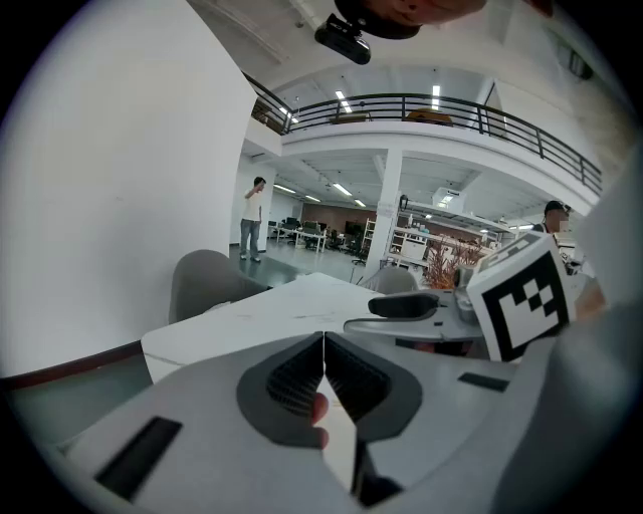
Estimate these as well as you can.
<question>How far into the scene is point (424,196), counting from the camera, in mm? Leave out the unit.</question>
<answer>4002</answer>
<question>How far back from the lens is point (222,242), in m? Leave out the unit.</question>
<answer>1.020</answer>
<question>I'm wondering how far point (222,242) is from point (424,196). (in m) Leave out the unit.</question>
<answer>5.210</answer>
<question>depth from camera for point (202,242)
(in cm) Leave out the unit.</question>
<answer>88.6</answer>
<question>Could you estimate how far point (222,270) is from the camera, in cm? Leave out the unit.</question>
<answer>60.2</answer>
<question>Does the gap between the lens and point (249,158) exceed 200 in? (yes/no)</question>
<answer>No</answer>
